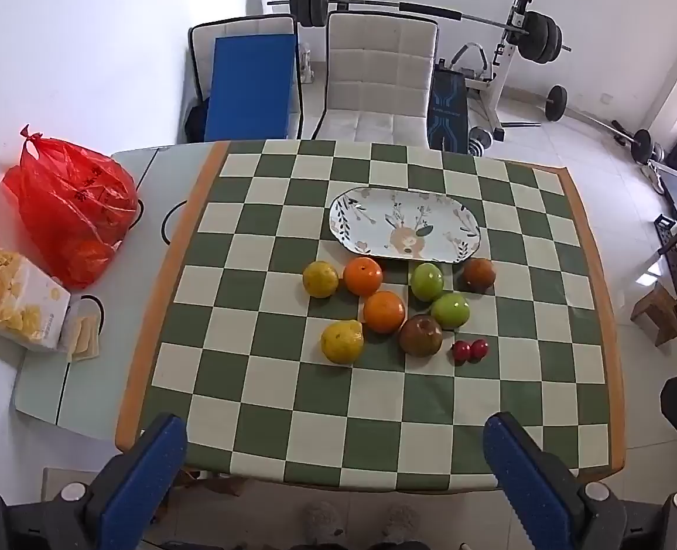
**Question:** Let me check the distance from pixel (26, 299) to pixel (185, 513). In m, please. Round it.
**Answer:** 0.91 meters

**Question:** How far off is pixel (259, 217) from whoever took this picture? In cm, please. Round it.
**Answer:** 67 centimeters

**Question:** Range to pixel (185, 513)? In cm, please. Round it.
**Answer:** 94 centimeters

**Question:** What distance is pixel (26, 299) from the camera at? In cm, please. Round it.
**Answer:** 46 centimeters

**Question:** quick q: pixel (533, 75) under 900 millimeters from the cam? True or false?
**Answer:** false

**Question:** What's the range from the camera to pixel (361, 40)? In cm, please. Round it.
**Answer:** 110 centimeters

